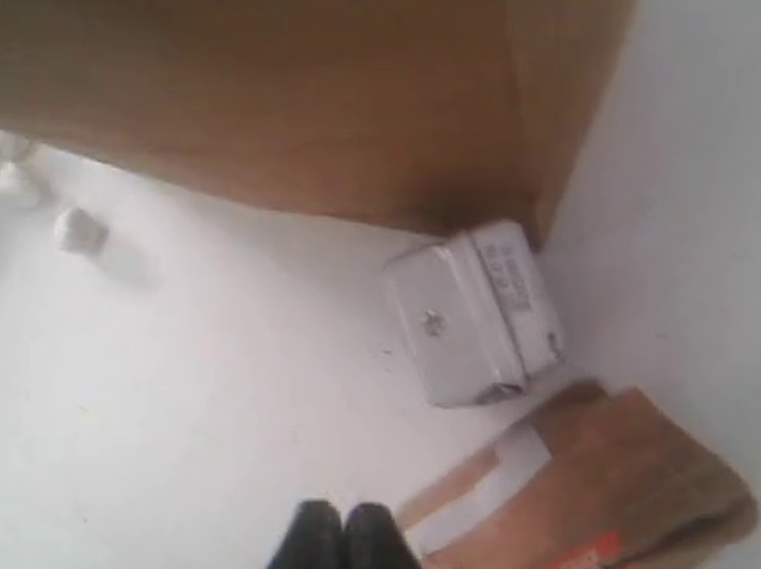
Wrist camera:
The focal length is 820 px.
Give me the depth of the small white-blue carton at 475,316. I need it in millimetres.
237 mm
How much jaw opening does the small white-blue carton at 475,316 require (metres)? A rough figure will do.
0.04 m
